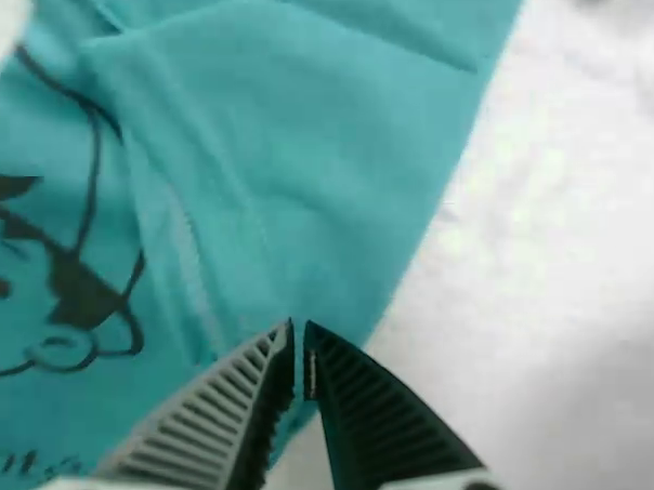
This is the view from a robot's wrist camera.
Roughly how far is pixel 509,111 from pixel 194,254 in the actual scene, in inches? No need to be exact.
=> Looks like 4 in.
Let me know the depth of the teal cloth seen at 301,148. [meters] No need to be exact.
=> Estimated at 0.14 m.
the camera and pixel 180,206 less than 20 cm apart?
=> Yes.
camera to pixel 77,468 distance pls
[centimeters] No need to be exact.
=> Roughly 18 cm.
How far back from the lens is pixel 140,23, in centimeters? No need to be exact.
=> Depth: 13 cm.
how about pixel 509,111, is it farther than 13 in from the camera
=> No.
